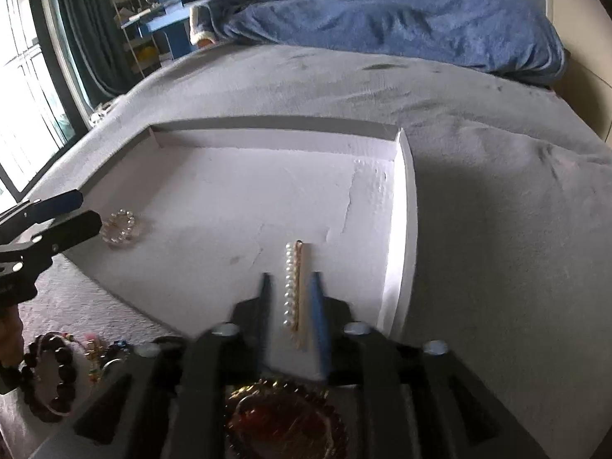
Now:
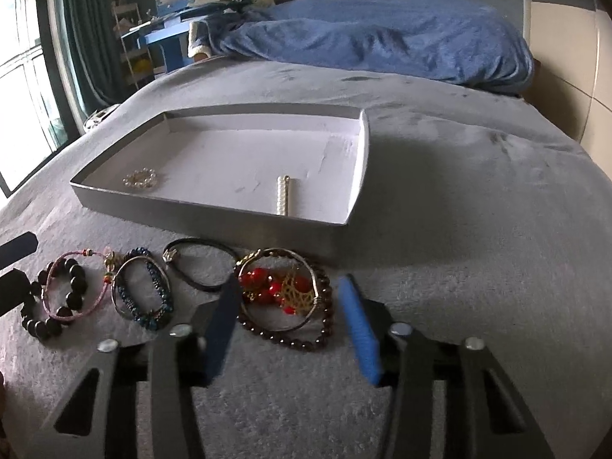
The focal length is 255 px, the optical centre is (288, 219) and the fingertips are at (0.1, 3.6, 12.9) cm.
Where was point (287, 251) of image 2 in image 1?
[296, 387]
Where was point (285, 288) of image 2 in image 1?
[292, 436]
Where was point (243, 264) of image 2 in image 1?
[240, 398]
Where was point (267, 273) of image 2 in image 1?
[270, 415]
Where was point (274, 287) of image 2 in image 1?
[278, 432]
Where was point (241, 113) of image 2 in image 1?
[242, 128]
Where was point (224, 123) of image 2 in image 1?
[222, 139]
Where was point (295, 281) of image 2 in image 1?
[304, 429]
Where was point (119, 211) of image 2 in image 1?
[97, 276]
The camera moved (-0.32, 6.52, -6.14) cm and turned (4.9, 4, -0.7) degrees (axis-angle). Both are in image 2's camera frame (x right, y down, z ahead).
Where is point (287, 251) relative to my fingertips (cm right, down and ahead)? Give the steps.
In image 1: (296, 387)
Lens distortion: too large to triangulate
Depth by eye ≈ 15.2 cm
Right of the camera = (x - centre x) * depth / focal length = (287 - 288) * 15.2 / 255 = -0.1 cm
Down from the camera = (y - centre y) * depth / focal length = (251 - 219) * 15.2 / 255 = 1.9 cm
Offset = (right, down, depth) - fingertips = (-0.1, 1.9, 15.2) - (0.1, 3.6, 12.9) = (-0.2, -1.7, 2.3) cm
If I closed now, would that point be between the fingertips? no
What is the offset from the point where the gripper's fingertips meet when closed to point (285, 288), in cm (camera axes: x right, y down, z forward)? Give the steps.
In image 1: (292, 436)
Lens distortion: too large to triangulate
Depth by eye ≈ 13.6 cm
Right of the camera = (x - centre x) * depth / focal length = (285 - 288) * 13.6 / 255 = -0.2 cm
Down from the camera = (y - centre y) * depth / focal length = (288 - 219) * 13.6 / 255 = 3.7 cm
Offset = (right, down, depth) - fingertips = (-0.2, 3.7, 13.6) - (0.1, 3.6, 12.9) = (-0.3, 0.1, 0.7) cm
If I closed now, would that point be between the fingertips? maybe
